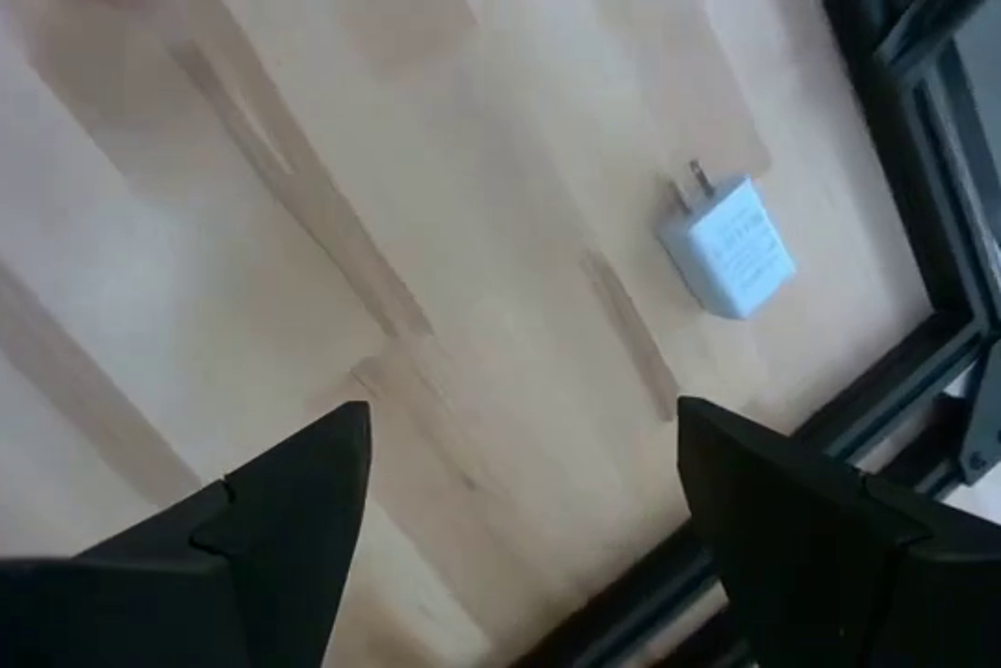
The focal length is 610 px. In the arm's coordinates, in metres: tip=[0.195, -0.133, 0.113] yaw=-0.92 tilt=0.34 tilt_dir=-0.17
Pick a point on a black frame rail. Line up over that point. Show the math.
Black frame rail: at (979, 334)
Going straight down, the gripper lands at: (423, 335)
Gap right in the image ≈ 0.275 m
Gap up in the image ≈ -0.007 m
Image right, in the arm's axes = (cos(yaw), sin(yaw)) = (cos(-0.92), sin(-0.92)) = (0.606, -0.796)
Image up, in the arm's axes = (-sin(yaw), cos(yaw)) = (0.796, 0.606)
Move = gap right · image right + gap up · image up = 0.275 · (0.606, -0.796) + (-0.007) · (0.796, 0.606) = (0.161, -0.223) m
Target = tip + move = (0.195, -0.133) + (0.161, -0.223) = (0.356, -0.356) m
Distance to move = √(0.161² + (-0.223)²) = 0.275 m
Lined up already (within 0.02 m)? 0.275 ≥ 0.02, so no
